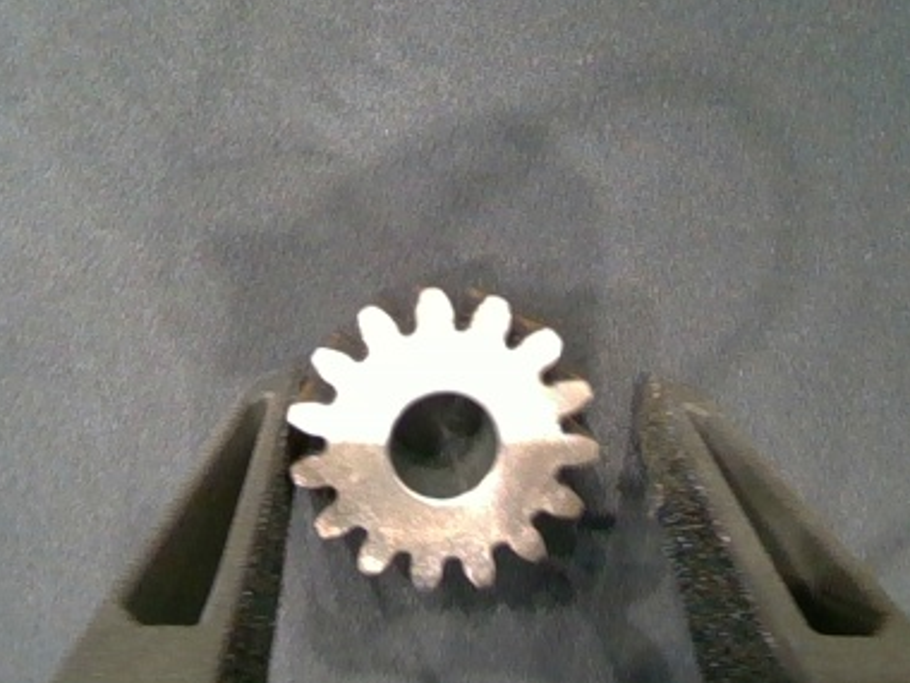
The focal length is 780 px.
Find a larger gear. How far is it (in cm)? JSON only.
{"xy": [446, 389], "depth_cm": 11.0}
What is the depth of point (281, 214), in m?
0.124
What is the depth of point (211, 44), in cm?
11.9
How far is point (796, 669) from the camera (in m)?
0.075
